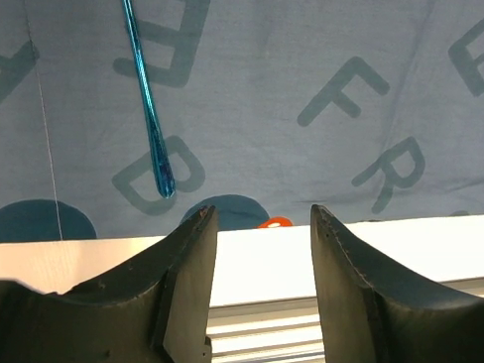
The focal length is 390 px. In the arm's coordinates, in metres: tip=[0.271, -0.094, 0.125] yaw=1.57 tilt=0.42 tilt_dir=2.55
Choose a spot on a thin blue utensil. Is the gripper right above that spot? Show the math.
Thin blue utensil: pixel (161, 160)
Spot straight below the gripper: (222, 109)
Offset right in the image ≈ -0.042 m
Offset up in the image ≈ -0.032 m
Image right, in the arm's axes = (cos(yaw), sin(yaw)) = (cos(1.57), sin(1.57)) = (0.001, 1.000)
Image up, in the arm's axes = (-sin(yaw), cos(yaw)) = (-1.000, 0.001)
Move = offset right × image right + offset up × image up = -0.042 × (0.001, 1.000) + (-0.032) × (-1.000, 0.001) = (0.032, -0.042) m
Target = tip + move = (0.271, -0.094) + (0.032, -0.042) = (0.303, -0.136) m
Distance to move = √(0.032² + (-0.042)²) = 0.053 m
Lined up (within 0.02 m)? 0.053 ≥ 0.02, so no
